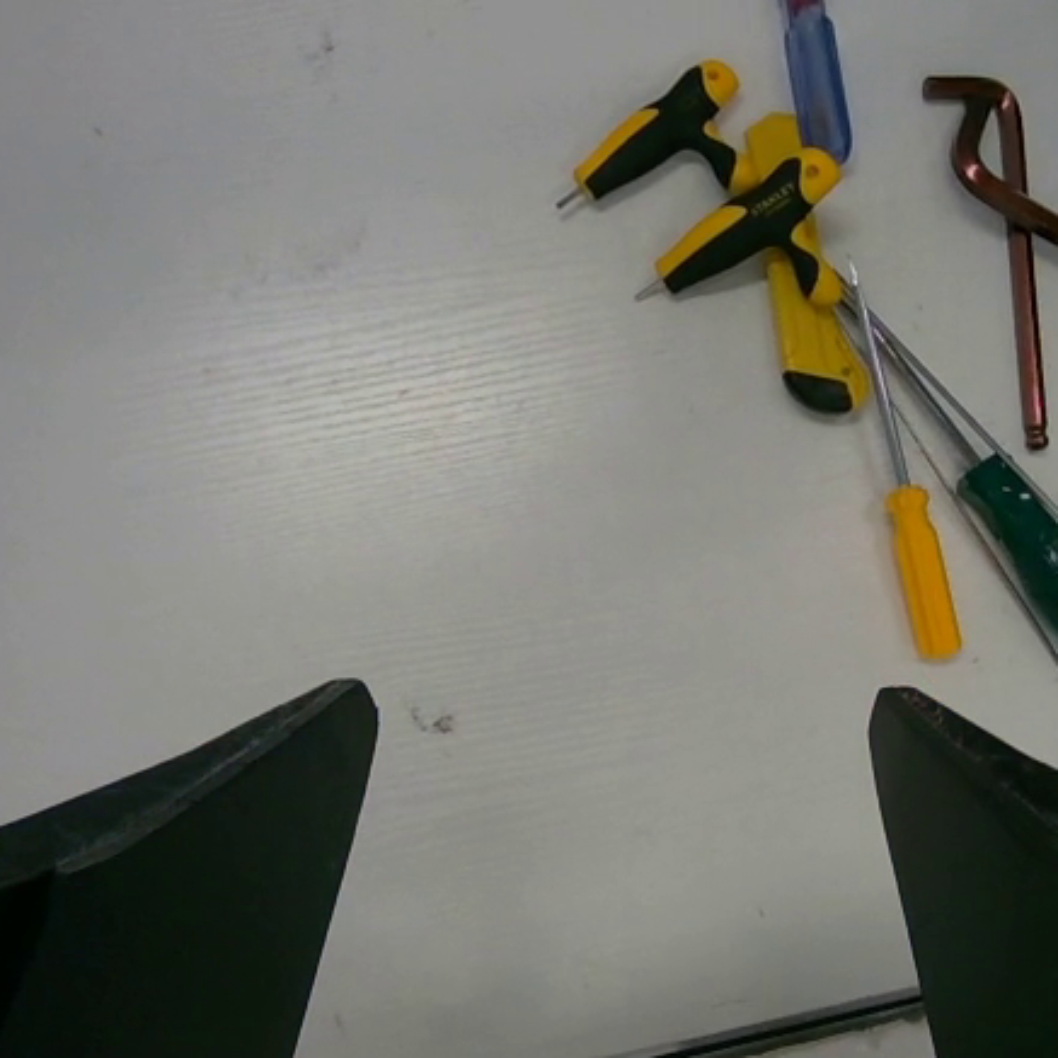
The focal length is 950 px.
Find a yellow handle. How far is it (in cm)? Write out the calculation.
Pixel: (921, 562)
Opposite edges: (904, 487), (942, 660)
Size in pixels = sqrt((942 - 904)**2 + (660 - 487)**2) = 177 px
Physical size ~ 6.9 cm
Depth = focal length * physical size / size in pixels = 950 * 6.9 / 177 = 37.0 cm
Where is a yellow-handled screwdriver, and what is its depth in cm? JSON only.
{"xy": [759, 219], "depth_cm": 35.6}
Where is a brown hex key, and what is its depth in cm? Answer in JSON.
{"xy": [986, 98], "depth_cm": 38.9}
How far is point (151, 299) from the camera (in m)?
0.36
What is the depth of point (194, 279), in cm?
36.7
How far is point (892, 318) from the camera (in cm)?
38.7
